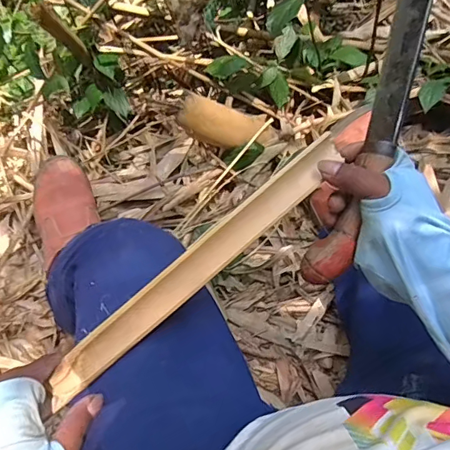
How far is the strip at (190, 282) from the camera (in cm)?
40.3
